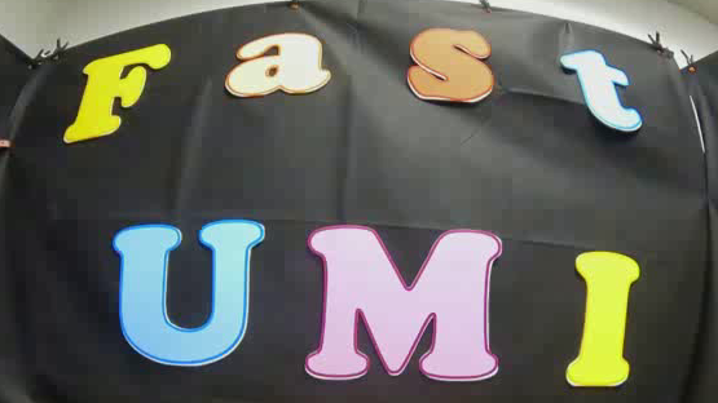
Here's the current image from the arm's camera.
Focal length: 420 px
A straight line from the surface at (13,292) to the surface at (289,287) would be 755 millimetres long.
Out of the surface at (223,235) and the surface at (377,72), the one further from the camera is the surface at (377,72).
A straight line from the surface at (18,239) to the surface at (377,72) would be 996 millimetres long.
In this image, the depth of the surface at (18,239) is roughly 850 millimetres.
Looking through the camera, the surface at (13,292) is about 803 millimetres away.
Ranking the surface at (56,302) and the surface at (312,17) by depth, the farther comes out as the surface at (312,17).
